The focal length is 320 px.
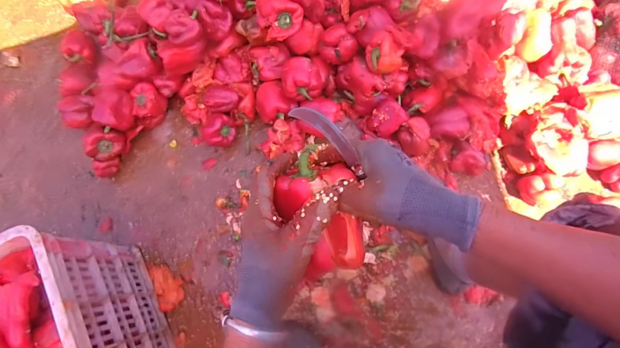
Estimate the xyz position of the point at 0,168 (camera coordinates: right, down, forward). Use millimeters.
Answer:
(-806, -14, 834)

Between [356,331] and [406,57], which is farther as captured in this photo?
[406,57]

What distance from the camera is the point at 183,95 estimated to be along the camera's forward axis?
0.800 meters

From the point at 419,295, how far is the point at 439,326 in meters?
0.072

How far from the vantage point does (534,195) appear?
2.334 feet

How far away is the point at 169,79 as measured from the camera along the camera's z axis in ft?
2.543

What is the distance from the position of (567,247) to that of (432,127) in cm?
55.7

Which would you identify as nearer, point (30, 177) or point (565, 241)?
point (565, 241)

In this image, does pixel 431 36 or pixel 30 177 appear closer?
pixel 431 36

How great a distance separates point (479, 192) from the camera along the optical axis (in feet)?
2.558

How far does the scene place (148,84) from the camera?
77.2 centimetres

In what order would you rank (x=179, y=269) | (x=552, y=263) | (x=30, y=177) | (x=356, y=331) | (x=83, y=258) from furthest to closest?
(x=30, y=177) > (x=179, y=269) > (x=356, y=331) > (x=83, y=258) > (x=552, y=263)

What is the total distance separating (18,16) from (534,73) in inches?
57.99

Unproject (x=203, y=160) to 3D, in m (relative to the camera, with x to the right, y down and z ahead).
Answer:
(-0.271, -0.035, 0.818)

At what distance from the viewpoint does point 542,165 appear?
723 millimetres

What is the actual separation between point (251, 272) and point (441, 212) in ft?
0.556

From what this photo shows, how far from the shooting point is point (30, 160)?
844 millimetres

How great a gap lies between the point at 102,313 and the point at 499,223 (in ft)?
2.009

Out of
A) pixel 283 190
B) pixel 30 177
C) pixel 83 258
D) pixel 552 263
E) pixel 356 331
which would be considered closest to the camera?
pixel 552 263

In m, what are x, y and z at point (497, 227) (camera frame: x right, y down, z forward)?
(0.148, 0.042, 0.254)

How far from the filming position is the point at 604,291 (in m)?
0.225

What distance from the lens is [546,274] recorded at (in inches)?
9.55

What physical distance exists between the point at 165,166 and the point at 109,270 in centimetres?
28.6
